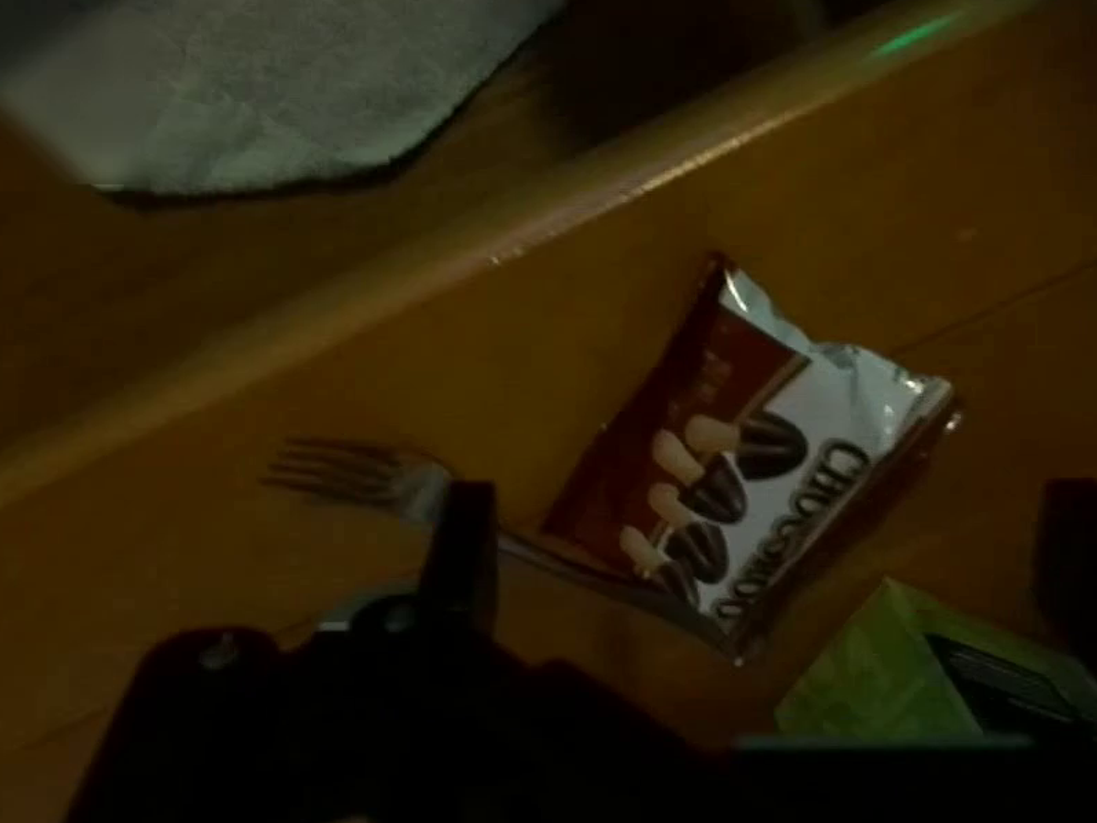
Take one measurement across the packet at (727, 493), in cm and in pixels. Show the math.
Actual span: about 9.6 cm
Edge pixels: (651, 609), (828, 343)
Span in pixels = sqrt((828 - 651)^2 + (609 - 343)^2) = 320 px
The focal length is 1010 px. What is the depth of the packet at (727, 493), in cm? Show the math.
Depth = focal length * actual span / span in pixels = 1010 * 9.6 / 320 = 30.3 cm
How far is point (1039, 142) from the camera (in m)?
0.280
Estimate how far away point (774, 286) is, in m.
0.289
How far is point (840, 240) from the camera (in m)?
0.285
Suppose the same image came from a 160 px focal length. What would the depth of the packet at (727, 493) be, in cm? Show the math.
Depth = focal length * actual span / span in pixels = 160 * 9.6 / 320 = 4.8 cm
